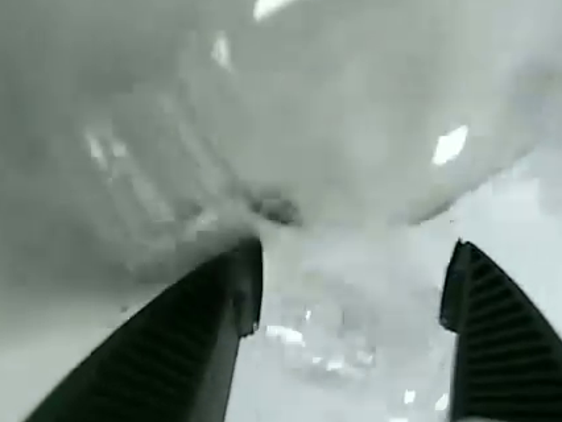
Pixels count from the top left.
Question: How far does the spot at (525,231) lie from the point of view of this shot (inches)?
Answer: approximately 8.7in

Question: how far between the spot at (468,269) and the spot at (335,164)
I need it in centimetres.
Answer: approximately 4.2cm

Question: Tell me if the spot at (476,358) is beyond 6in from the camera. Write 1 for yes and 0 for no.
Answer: 0

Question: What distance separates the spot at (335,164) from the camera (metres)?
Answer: approximately 0.146m

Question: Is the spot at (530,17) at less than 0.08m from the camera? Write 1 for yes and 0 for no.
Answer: 0

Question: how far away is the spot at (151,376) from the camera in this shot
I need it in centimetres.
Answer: approximately 9.8cm

